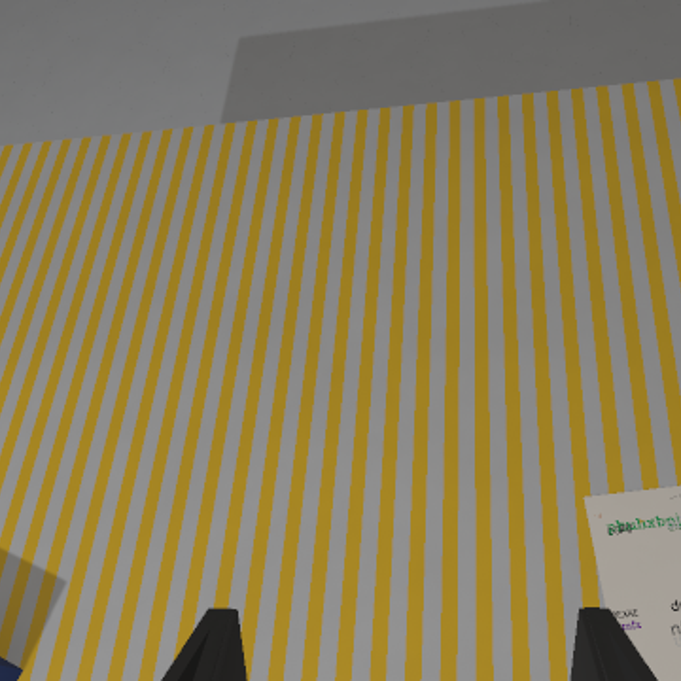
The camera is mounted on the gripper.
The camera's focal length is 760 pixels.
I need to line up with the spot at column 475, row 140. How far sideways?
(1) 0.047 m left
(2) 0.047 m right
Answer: (2) 0.047 m right
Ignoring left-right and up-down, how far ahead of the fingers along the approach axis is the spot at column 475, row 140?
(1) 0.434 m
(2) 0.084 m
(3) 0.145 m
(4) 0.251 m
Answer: (1) 0.434 m
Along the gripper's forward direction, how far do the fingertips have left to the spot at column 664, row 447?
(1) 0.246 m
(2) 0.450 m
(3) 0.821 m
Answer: (1) 0.246 m
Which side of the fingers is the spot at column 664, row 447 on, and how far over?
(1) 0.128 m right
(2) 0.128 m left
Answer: (1) 0.128 m right
